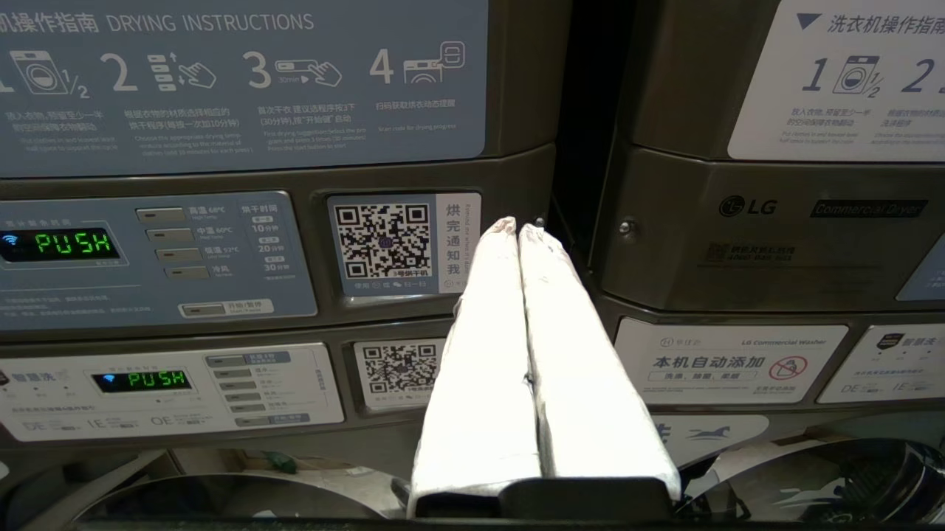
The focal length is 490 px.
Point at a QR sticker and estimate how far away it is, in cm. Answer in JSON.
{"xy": [385, 242], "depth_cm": 33.3}
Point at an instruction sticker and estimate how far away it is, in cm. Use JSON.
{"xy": [710, 363], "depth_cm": 42.9}
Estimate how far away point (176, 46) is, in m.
0.24
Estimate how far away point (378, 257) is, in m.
0.34
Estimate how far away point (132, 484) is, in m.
0.51
